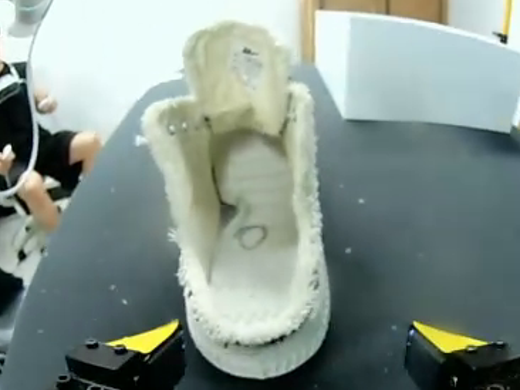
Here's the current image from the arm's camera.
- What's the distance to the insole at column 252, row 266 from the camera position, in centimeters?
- 18.0 centimeters
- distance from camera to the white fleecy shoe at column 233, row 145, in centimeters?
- 21.3 centimeters
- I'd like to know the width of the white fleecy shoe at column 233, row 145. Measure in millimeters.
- 75 millimeters
